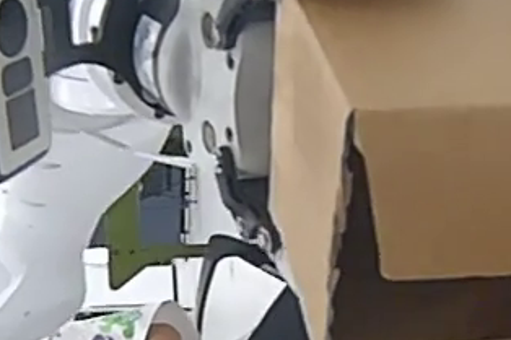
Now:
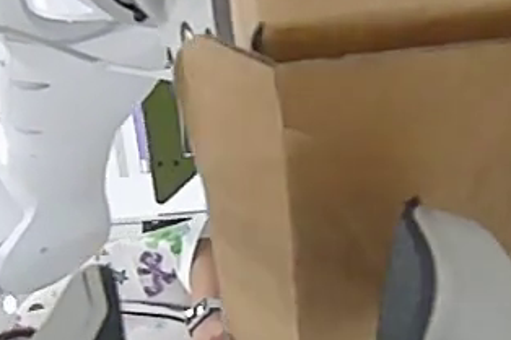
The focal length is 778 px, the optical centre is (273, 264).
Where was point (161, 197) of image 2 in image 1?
[114, 284]
